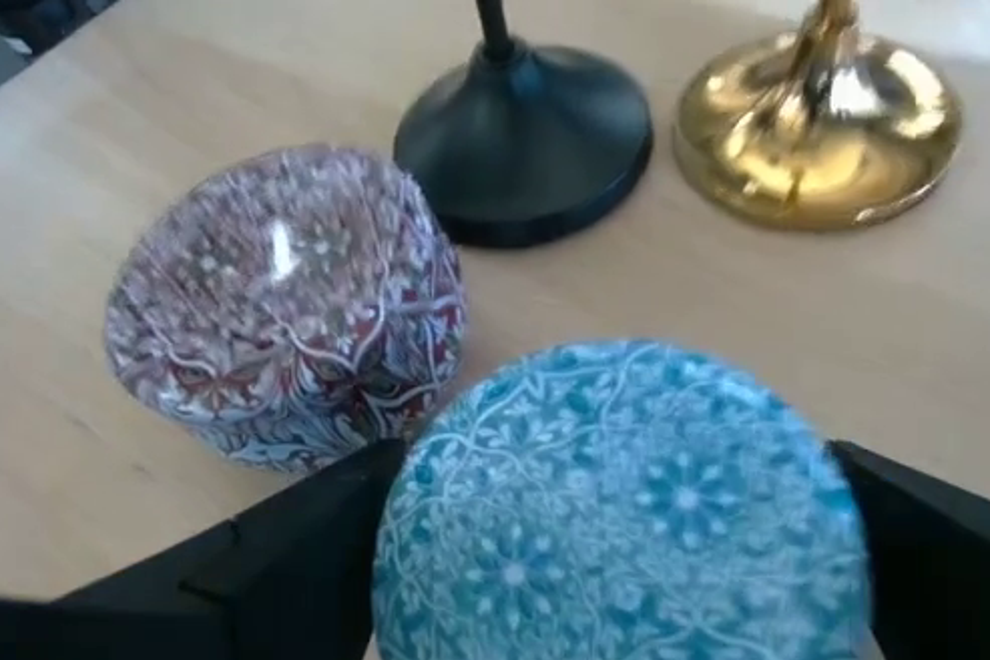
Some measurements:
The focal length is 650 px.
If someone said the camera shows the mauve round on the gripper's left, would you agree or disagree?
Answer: agree
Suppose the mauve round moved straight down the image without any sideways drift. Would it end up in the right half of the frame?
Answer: no
